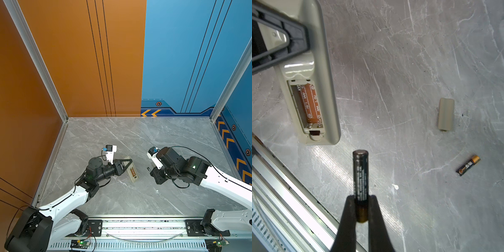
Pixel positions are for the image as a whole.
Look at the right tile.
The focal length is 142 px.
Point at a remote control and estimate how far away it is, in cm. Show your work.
Position in the image: (299, 71)
Edge pixels: (278, 81), (331, 72)
Apparent size = sqrt((331 - 278)**2 + (81 - 72)**2) = 54 px
True size ~ 4.8 cm
Distance from the camera = focal length * true size / apparent size = 142 * 4.8 / 54 = 12.6 cm
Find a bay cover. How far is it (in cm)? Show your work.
Position in the image: (446, 114)
Edge pixels: (444, 131), (447, 98)
Apparent size = sqrt((447 - 444)**2 + (131 - 98)**2) = 33 px
True size ~ 5.8 cm
Distance from the camera = focal length * true size / apparent size = 142 * 5.8 / 33 = 25.0 cm
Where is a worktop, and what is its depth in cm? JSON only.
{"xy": [452, 55], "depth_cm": 27.3}
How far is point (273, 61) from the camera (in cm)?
10.7
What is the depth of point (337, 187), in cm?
28.5
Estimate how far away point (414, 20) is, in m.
0.294
